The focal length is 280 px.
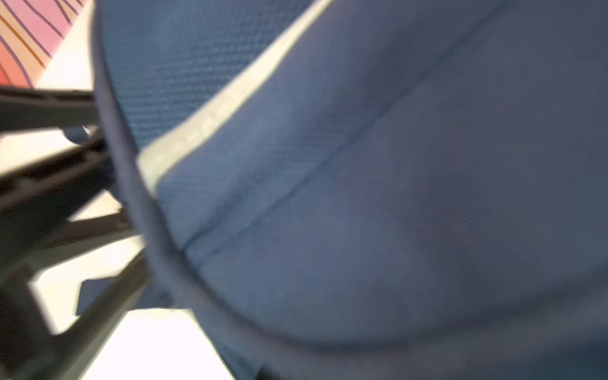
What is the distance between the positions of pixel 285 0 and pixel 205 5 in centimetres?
1.9

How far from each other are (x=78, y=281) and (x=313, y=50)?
0.908 ft

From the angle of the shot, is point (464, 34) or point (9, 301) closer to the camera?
point (464, 34)

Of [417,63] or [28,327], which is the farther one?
[28,327]

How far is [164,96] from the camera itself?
0.208 feet

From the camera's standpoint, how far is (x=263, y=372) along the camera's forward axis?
0.077 metres

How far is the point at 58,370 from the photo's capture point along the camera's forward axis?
0.335ft

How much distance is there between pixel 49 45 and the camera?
15.85 inches

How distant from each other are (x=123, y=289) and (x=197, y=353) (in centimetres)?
9.2

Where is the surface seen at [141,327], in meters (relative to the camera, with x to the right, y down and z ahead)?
(-0.114, 0.091, 0.207)

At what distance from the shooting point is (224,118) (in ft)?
0.195

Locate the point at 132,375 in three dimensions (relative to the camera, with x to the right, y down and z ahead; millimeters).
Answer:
(-114, 117, 198)

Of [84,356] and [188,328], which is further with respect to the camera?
[188,328]

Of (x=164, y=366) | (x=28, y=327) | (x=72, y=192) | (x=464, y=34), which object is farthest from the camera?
(x=164, y=366)

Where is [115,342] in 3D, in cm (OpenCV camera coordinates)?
(-13.4, 10.1, 21.1)

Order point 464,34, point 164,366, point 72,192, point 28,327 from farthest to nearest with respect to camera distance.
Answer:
1. point 164,366
2. point 28,327
3. point 72,192
4. point 464,34

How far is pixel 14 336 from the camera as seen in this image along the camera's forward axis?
104 mm

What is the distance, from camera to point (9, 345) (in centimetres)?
10.2

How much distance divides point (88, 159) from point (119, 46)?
28 mm

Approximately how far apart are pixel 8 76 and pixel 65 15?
0.104 meters

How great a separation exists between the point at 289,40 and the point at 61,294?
0.286 meters

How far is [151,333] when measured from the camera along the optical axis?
0.203 metres

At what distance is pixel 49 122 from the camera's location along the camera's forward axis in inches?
3.85
